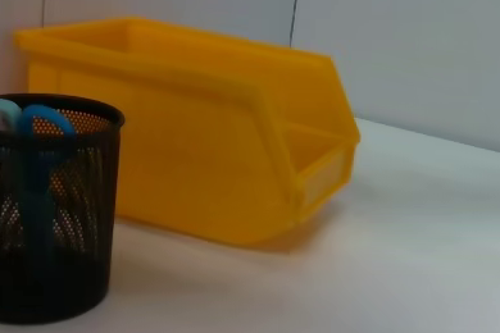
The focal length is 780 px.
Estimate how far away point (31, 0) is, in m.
0.56
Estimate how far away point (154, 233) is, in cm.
54.0
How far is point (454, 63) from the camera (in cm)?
89.1
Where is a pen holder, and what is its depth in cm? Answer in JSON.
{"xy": [40, 190], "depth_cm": 39.2}
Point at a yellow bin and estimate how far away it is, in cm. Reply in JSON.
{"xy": [239, 140], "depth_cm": 50.7}
